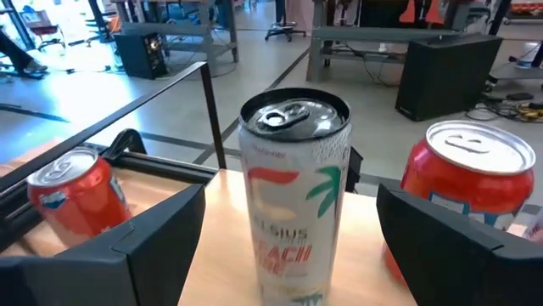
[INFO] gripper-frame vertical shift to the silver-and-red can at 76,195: Down: 6 cm.
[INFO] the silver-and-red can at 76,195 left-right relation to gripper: Left.
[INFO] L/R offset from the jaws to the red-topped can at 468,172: Right: 10 cm.
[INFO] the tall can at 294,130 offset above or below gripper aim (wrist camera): Up: 2 cm.
